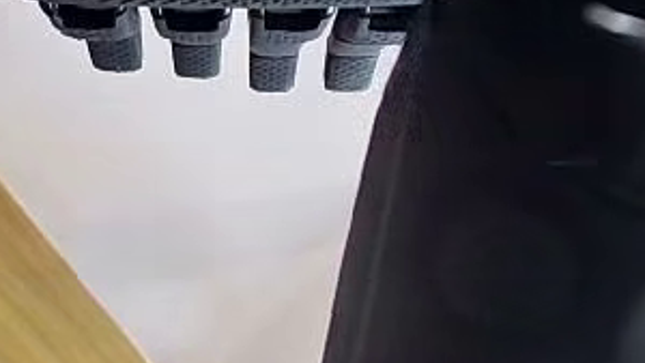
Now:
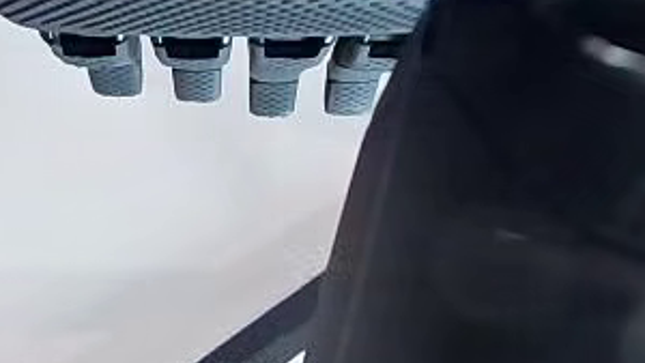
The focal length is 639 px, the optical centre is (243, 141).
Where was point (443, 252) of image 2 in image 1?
on the gripper
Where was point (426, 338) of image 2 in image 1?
on the gripper
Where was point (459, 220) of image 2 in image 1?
on the gripper
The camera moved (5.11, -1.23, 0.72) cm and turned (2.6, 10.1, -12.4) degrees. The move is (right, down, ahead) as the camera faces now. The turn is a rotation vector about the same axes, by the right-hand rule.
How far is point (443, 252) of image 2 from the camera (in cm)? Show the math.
Match in image 1: it moves with the camera, so can't triangulate
Depth ≈ 5.3 cm
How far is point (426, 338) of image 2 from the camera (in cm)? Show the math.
Match in image 1: it moves with the camera, so can't triangulate
Depth ≈ 5.2 cm
